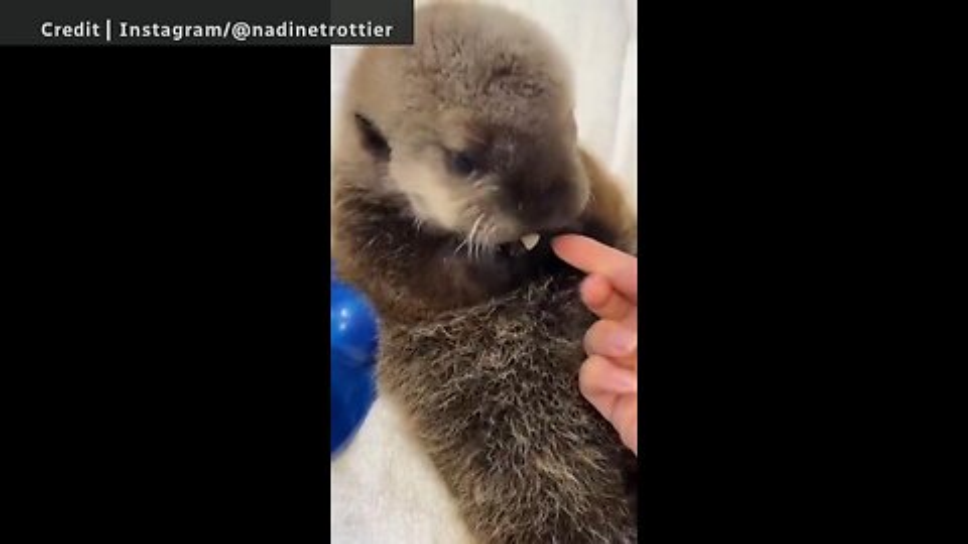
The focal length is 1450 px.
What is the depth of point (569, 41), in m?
0.747
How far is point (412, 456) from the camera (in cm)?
77.3
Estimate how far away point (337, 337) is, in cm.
74.2
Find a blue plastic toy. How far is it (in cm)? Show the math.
Location: (349, 361)
Opposite edges: (333, 268), (337, 452)
Apparent size = √((337 − 333)² + (452 − 268)²) = 184 px
True size ≈ 9.5 cm
Distance = focal length × true size / apparent size = 1450 × 9.5 / 184 = 74.9 cm
